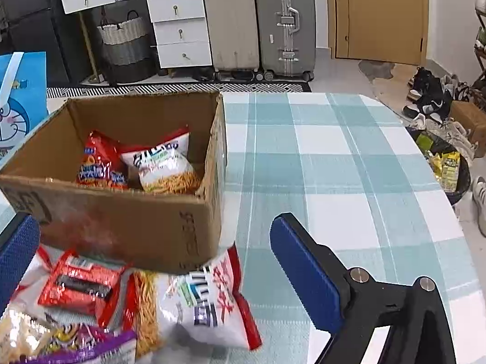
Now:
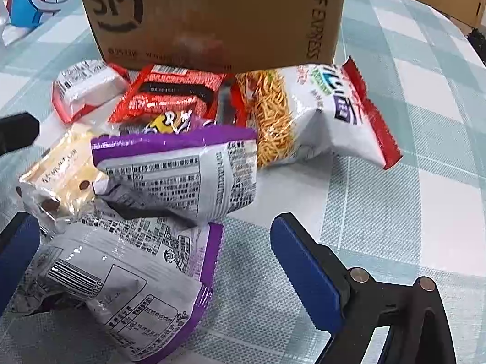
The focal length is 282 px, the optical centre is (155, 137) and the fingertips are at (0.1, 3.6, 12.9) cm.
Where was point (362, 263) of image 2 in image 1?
out of view
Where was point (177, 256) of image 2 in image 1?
out of view
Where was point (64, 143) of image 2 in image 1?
[7, 318]
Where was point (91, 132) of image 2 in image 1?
[25, 313]
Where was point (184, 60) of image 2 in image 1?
[94, 249]
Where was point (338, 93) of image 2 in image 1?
[200, 303]
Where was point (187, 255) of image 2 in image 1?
out of view
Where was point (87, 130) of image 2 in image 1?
[22, 310]
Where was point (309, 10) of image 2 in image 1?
[180, 226]
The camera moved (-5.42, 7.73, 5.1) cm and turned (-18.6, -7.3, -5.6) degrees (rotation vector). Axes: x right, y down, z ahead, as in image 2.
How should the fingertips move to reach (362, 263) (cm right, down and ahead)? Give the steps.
Same point in image 1: out of view, so can't triangulate
Estimated depth: about 11.0 cm
Right of the camera: about 11.1 cm
Down from the camera: about 6.7 cm
From the fingertips = (right, down, depth) - fingertips = (11.1, 6.7, 11.0) - (0.1, 3.6, 12.9) = (11.0, 3.1, -1.9) cm
Is that point where the fingertips would close? no
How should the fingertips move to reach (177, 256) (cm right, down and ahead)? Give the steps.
Same point in image 1: out of view, so can't triangulate
Estimated depth: about 11.4 cm
Right of the camera: about 1.0 cm
Down from the camera: about 5.1 cm
From the fingertips = (right, down, depth) - fingertips = (1.0, 5.1, 11.4) - (0.1, 3.6, 12.9) = (0.9, 1.5, -1.5) cm
Is that point where the fingertips would close? maybe
